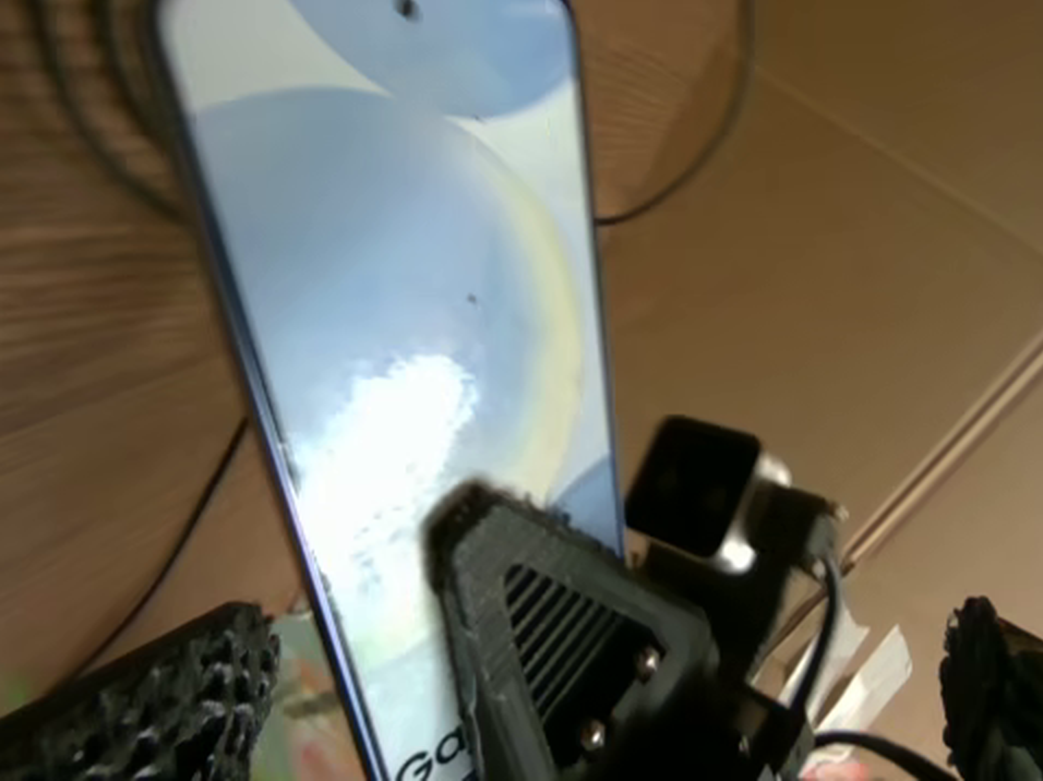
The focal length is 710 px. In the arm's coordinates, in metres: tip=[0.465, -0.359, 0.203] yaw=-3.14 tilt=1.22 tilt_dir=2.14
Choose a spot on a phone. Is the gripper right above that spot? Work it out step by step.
Phone: pixel (380, 127)
Going straight down, the gripper lands at: (278, 395)
Error right in the image ≈ 0.041 m
Error up in the image ≈ 0.005 m
Image right, in the arm's axes = (cos(yaw), sin(yaw)) = (cos(-3.14), sin(-3.14)) = (-1.000, -0.002)
Image up, in the arm's axes = (-sin(yaw), cos(yaw)) = (0.002, -1.000)
Move = error right × image right + error up × image up = 0.041 × (-1.000, -0.002) + 0.005 × (0.002, -1.000) = (-0.041, -0.005) m
New position = tip + move = (0.465, -0.359) + (-0.041, -0.005) = (0.424, -0.364) m
Distance to move = √((-0.041)² + (-0.005)²) = 0.041 m
Lined up (within 0.02 m)? 0.041 ≥ 0.02, so no
